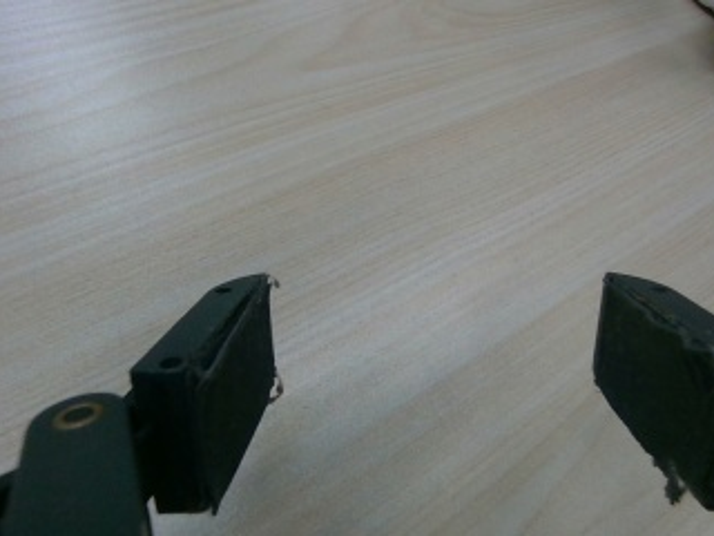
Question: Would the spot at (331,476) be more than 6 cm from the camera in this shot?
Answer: yes

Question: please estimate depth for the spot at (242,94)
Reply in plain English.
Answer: The depth at the spot at (242,94) is 18.0 cm.

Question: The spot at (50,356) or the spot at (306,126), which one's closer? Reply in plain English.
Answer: The spot at (306,126) and the spot at (50,356) differ in depth, and the closer of them is the spot at (50,356).

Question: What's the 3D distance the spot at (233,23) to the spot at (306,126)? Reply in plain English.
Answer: The real-world distance between the spot at (233,23) and the spot at (306,126) is approximately 6.8 cm.

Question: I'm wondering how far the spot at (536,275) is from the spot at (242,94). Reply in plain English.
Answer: Going straight from the spot at (242,94) to the spot at (536,275) covers 12.2 cm.

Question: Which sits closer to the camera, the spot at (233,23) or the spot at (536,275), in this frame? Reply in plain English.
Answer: The spot at (233,23) and the spot at (536,275) differ in depth, and the closer of them is the spot at (536,275).

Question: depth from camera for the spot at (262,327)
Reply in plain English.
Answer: The camera is separated from the spot at (262,327) by 9.3 cm.

